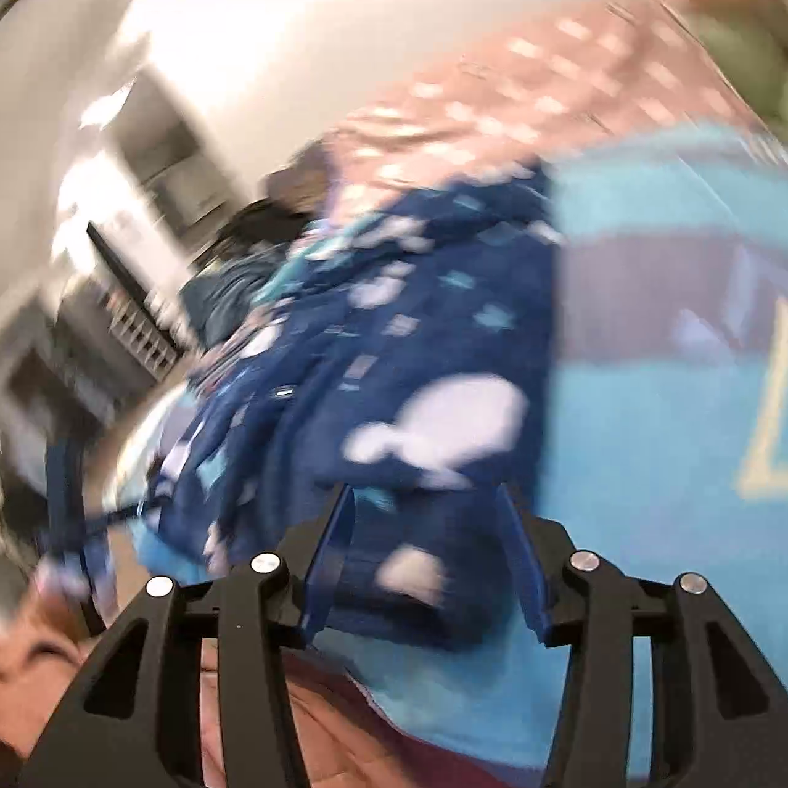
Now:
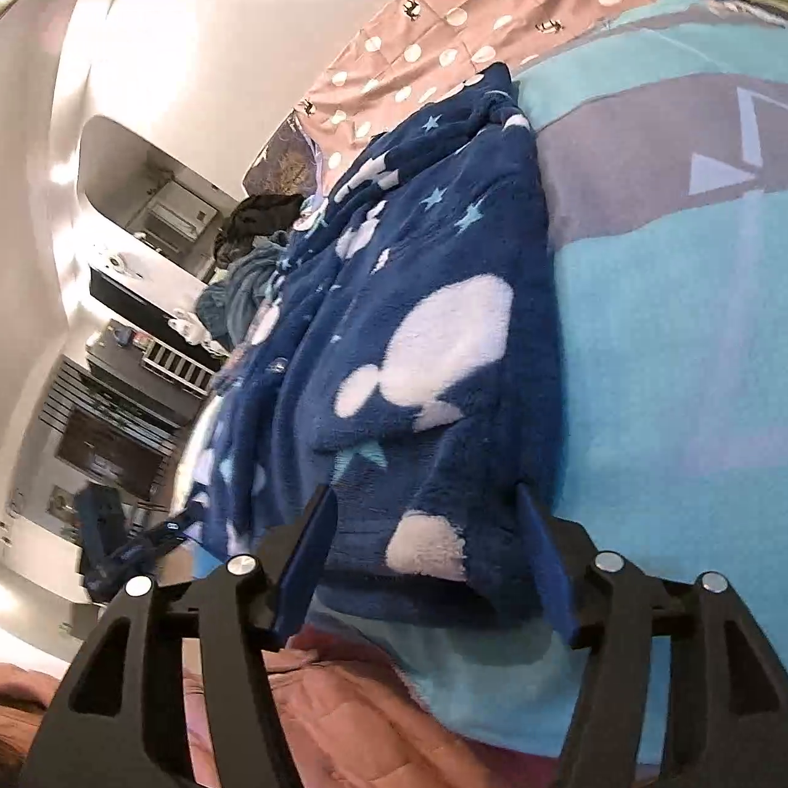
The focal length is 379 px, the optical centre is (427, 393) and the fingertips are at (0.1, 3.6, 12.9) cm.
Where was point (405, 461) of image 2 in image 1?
[407, 510]
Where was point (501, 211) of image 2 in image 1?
[520, 322]
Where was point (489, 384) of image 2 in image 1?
[491, 467]
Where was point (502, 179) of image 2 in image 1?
[526, 290]
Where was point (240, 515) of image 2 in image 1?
[225, 520]
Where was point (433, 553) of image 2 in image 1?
[423, 582]
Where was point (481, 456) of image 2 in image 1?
[476, 520]
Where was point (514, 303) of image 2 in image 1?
[522, 410]
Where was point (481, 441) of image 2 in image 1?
[478, 508]
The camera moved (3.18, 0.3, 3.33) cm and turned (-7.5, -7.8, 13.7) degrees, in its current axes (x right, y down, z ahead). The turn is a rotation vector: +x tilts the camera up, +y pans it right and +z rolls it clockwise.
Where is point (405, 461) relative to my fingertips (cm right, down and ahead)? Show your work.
In image 1: (407, 510)
Lens distortion: small
Without the rotation = (407, 510) rotated by (7.5, 7.8, -13.7) degrees = (480, 454)
Disparity in x = 480 - 405 = 75 px
Pixels from centre = 480 - 427 = 53 px
Depth = (focal length * move right - pixels from centre * move ahead) / disparity = (379 * 3.18 - 53 * 3.33) / 75 = (1205.22 - 176.49) / 75 = 1028.73 / 75 = 13.7 cm
Right of the camera = (x - centre x) * depth / focal length = (405 - 427) * 13.7 / 379 = -0.8 cm
Down from the camera = (y - centre y) * depth / focal length = (461 - 393) * 13.7 / 379 = 2.5 cm
Offset = (right, down, depth) - fingertips = (-0.8, 2.5, 13.7) - (0.1, 3.6, 12.9) = (-0.9, -1.1, 0.8) cm
Between the fingers? maybe
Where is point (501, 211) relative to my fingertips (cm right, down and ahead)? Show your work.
In image 1: (520, 322)
Lens distortion: too large to triangulate
Estimated depth ≈ 17.0 cm
Right of the camera ≈ 3.7 cm
Down from the camera ≈ -9.0 cm
Offset = (right, down, depth) - fingertips = (3.7, -9.0, 17.0) - (0.1, 3.6, 12.9) = (3.6, -12.6, 4.1) cm
Between the fingers? no
